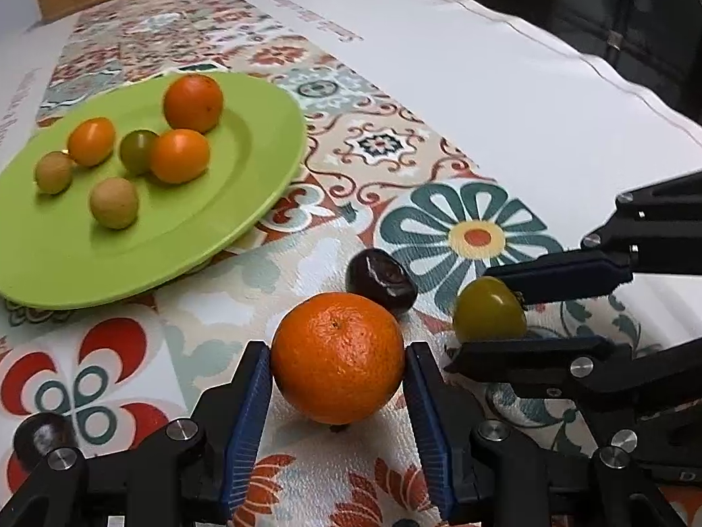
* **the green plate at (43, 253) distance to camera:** 18.3 cm
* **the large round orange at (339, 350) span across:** 3.8 cm
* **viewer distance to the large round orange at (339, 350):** 10.9 cm
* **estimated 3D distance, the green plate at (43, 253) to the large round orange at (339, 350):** 17.6 cm
